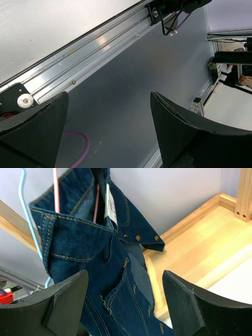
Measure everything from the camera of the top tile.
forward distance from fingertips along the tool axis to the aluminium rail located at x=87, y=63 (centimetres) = 20.2
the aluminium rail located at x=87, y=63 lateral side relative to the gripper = left
